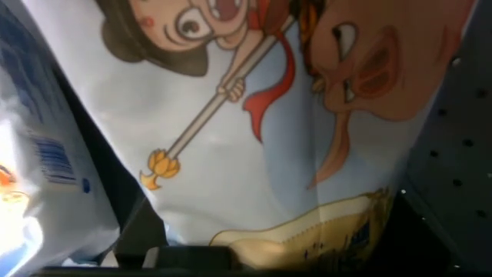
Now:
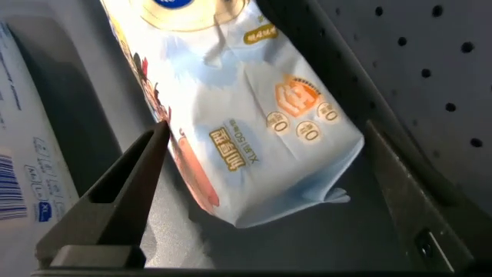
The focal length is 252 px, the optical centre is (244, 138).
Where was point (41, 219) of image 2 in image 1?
[84, 190]
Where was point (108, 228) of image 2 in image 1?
on the gripper
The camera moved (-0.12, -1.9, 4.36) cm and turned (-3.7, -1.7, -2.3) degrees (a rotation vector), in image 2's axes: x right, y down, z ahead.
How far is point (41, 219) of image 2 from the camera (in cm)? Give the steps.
Match in image 1: (84, 190)
Lens distortion: small
Corrected for the turn = (84, 190) rotated by (3.7, 1.7, 2.3) degrees = (94, 166)
Disparity in x = 94 - 41 = 53 px
Pixels from centre = 94 - 244 = -150 px
Depth = (focal length * move right - pixels from centre * move ahead) / disparity = (252 * (-0.12) - (-150) * 4.36) / 53 = (-30.24 - (-654)) / 53 = 623.76 / 53 = 11.8 cm
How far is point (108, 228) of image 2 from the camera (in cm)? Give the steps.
Match in image 1: it moves with the camera, so can't triangulate
Depth by eye ≈ 7.0 cm
